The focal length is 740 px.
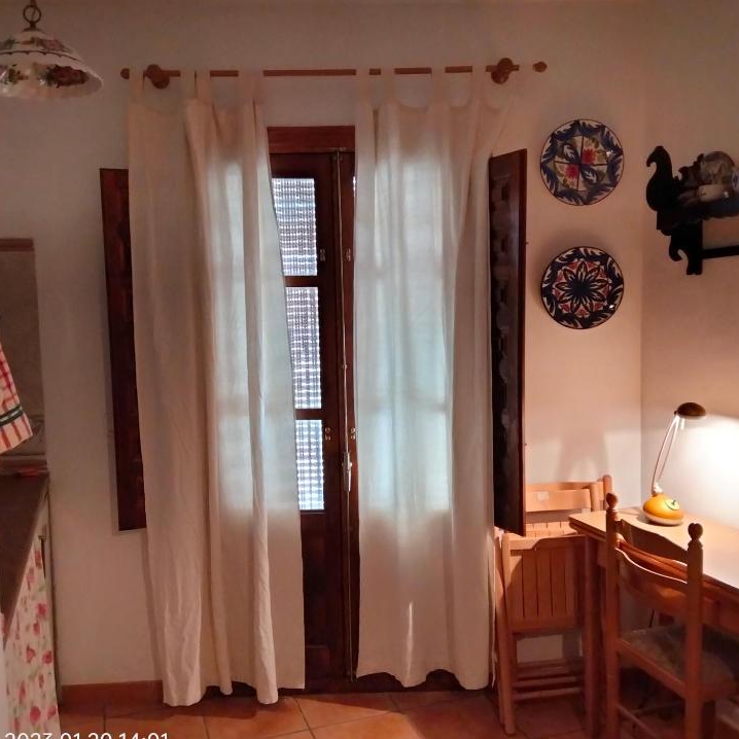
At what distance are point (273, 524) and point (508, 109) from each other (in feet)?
5.48

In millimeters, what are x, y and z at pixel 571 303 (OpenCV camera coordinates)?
(753, -247, 2735)

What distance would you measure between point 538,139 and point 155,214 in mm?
1396

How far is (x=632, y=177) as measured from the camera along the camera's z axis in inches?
109

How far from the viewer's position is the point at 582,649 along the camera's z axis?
2873mm

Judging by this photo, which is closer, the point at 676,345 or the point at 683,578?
the point at 683,578

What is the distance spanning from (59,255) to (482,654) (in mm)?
2100

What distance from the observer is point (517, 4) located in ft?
8.74

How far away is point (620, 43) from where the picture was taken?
271cm

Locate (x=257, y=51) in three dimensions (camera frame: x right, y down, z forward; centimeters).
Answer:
(-40, -113, 263)

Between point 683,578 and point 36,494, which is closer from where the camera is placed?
point 683,578

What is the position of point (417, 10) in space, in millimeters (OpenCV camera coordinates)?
(171, -1282, 2644)

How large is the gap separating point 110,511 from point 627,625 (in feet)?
6.68

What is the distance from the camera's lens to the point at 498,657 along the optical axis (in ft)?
8.68

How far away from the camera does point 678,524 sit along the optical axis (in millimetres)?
2400

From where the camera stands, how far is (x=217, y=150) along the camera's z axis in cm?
251

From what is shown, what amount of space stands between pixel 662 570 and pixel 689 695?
33cm

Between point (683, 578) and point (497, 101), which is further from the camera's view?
point (497, 101)

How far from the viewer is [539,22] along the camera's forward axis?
268cm

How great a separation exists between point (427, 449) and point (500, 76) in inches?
52.8

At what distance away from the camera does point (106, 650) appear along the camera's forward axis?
278 centimetres
